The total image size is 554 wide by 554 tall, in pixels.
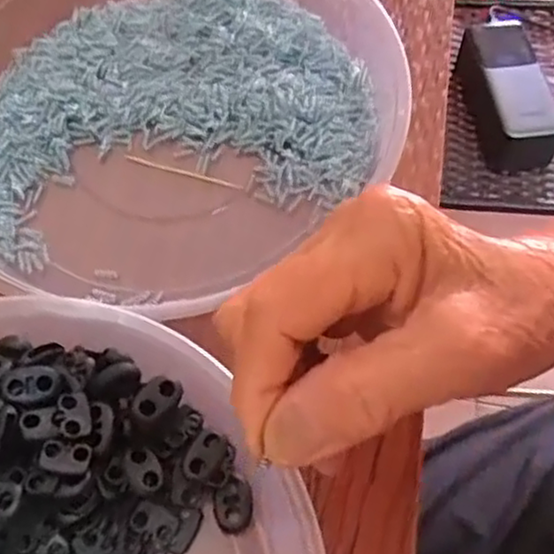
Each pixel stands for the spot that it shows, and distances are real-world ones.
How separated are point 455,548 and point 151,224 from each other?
0.223 m

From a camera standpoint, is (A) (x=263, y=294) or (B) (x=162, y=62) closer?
(A) (x=263, y=294)

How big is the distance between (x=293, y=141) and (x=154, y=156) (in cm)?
7.2

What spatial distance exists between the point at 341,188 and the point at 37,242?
149 millimetres

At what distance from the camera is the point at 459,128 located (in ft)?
2.044

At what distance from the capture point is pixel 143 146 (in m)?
0.355

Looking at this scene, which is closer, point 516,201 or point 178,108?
point 178,108

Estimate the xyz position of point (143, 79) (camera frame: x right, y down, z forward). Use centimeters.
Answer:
(-7.2, -10.7, 36.8)

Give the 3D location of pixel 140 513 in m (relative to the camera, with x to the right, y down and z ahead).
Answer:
(-0.052, 0.089, 0.268)

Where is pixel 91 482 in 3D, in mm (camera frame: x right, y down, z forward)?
(-69, 76, 262)

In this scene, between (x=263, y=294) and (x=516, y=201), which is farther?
(x=516, y=201)

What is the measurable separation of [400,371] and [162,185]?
0.199 meters

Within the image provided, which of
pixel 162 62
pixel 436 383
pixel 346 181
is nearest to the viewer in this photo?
pixel 436 383

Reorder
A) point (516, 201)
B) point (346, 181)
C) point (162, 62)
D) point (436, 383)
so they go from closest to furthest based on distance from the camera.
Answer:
point (436, 383), point (346, 181), point (162, 62), point (516, 201)

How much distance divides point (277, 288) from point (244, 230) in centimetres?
14.3

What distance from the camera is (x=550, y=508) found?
1.186ft

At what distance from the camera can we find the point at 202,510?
0.275 meters

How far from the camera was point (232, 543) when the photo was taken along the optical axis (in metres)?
0.269

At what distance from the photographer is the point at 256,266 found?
0.326m

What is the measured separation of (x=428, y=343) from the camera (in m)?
0.185

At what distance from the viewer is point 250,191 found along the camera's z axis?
339mm

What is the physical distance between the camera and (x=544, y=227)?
57.3 cm
